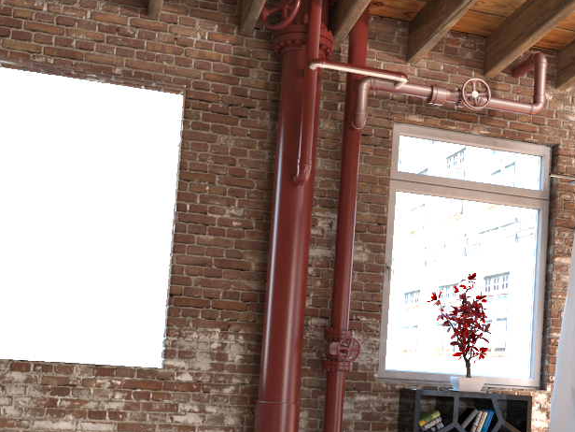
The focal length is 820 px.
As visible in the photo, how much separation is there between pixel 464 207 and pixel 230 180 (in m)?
1.70

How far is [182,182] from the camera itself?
5.35m

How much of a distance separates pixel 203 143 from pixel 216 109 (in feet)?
0.78

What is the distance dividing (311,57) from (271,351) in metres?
1.81

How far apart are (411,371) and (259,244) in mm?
1366

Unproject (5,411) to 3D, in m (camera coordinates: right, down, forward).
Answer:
(-1.66, 1.16, 4.90)

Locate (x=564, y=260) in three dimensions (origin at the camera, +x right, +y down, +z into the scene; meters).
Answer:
(2.02, 0.32, 5.87)

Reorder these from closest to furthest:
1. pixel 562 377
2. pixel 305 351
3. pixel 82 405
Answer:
pixel 562 377 → pixel 82 405 → pixel 305 351

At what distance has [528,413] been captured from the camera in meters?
5.31

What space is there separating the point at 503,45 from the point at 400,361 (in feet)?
7.43

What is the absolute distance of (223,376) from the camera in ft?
17.1

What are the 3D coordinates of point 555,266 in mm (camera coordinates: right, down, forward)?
(1949, 363, 5858)

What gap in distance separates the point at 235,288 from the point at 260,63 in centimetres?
149

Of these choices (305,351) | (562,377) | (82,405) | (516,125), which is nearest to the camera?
(562,377)

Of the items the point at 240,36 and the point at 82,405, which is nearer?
the point at 82,405

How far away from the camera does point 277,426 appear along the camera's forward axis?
16.1 ft

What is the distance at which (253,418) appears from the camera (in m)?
5.21

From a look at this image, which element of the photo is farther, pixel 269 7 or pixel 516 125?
pixel 516 125

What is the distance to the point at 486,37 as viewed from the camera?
599cm

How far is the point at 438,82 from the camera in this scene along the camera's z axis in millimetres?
5865

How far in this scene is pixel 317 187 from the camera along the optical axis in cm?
556

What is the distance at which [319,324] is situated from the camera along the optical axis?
5.40 metres

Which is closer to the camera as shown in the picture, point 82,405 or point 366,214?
point 82,405
